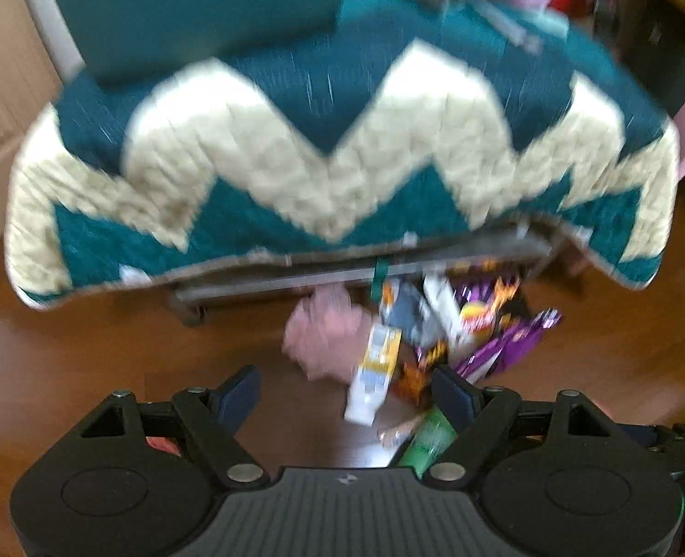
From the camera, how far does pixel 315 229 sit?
0.275 metres

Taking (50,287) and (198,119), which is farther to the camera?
(50,287)

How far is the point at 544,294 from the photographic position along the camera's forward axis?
0.538 meters

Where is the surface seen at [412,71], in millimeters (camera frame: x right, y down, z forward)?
(41, -125, 179)

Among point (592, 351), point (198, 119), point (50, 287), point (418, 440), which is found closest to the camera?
point (198, 119)

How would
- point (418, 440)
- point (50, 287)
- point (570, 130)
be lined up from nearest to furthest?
point (570, 130) → point (50, 287) → point (418, 440)

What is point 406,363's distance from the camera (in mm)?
474

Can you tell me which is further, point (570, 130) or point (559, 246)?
point (559, 246)

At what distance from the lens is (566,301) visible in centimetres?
53.4

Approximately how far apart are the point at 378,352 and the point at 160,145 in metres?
0.346

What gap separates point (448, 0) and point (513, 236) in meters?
0.334

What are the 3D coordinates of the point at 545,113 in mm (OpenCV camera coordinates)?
(143, -118, 194)

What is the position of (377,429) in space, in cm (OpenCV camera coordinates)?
(4.7, 20.7, 44.2)

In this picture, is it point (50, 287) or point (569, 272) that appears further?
point (569, 272)

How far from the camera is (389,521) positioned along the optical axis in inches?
1.83

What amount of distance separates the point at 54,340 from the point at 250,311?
400mm

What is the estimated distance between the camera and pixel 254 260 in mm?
324

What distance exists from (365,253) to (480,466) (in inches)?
11.17

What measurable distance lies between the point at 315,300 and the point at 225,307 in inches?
6.23

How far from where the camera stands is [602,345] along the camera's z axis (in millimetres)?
500

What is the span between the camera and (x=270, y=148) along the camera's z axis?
19.6 cm

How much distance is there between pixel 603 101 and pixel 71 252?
0.472m

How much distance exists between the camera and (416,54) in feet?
0.616
